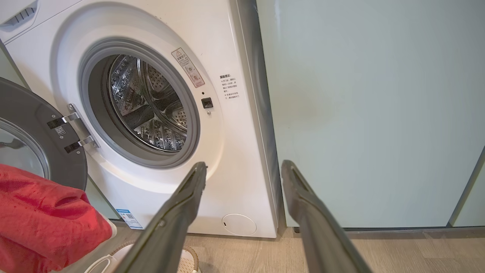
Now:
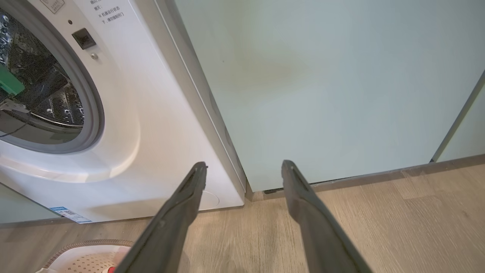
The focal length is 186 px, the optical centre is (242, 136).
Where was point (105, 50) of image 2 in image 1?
[217, 111]
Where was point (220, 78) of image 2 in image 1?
[282, 136]
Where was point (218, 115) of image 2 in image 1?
[273, 158]
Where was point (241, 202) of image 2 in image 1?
[274, 235]
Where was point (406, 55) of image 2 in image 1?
[412, 137]
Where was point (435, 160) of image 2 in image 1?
[452, 224]
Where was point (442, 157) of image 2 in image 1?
[458, 221]
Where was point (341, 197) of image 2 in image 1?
[365, 247]
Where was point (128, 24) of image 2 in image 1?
[238, 101]
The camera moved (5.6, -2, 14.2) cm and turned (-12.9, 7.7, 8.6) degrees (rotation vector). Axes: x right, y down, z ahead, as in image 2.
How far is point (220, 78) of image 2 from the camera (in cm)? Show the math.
Match in image 1: (282, 136)
Lens distortion: small
Corrected for the turn = (282, 136) rotated by (12.9, -7.7, -8.6) degrees = (254, 90)
Shift in x = 254 - 220 = 34 px
Pixels from centre = 254 - 242 = 12 px
Depth = (focal length * move right - pixels from centre * move ahead) / shift = (186 * 5.6 - 12 * 14.2) / 34 = (1041.6 - 170.4) / 34 = 871.2 / 34 = 25.6 cm
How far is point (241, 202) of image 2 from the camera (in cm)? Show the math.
Match in image 1: (274, 235)
Lens distortion: small
Corrected for the turn = (274, 235) rotated by (12.9, -7.7, -8.6) degrees = (257, 182)
Shift in y = 182 - 202 = -20 px
Pixels from centre = 182 - 136 = 46 px
Depth = (focal length * move down - pixels from centre * move ahead) / shift = (186 * (-2) - 46 * 14.2) / (-20) = (-372 - 653.2) / (-20) = -1025.2 / (-20) = 51.3 cm
